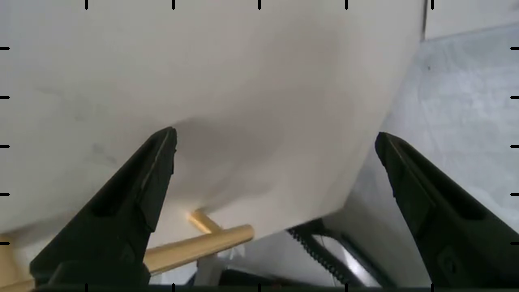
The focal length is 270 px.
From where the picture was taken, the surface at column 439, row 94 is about 620 millimetres away.
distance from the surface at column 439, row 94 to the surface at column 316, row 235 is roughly 443 millimetres
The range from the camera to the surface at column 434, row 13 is 443 millimetres.
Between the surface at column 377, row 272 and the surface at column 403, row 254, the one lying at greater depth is the surface at column 403, row 254.
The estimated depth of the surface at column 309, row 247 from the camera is 484 millimetres.
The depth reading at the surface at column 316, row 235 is 530 millimetres.
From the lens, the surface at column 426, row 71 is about 640 millimetres away.
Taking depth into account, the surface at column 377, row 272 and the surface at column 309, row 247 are 140 millimetres apart.
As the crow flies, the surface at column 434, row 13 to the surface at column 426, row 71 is 231 millimetres.
